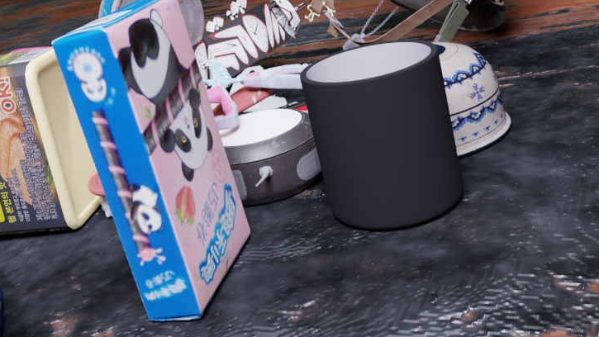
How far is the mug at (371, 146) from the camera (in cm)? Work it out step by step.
Edge pixels: (365, 46), (400, 228)
Physical span ≈ 11.2 cm
Span in pixels = √((400 − 365)² + (228 − 46)²) = 185 px
Focal length ≈ 760 px
Depth = focal length × physical span / span in pixels = 760 × 11.2 / 185 = 46.0 cm
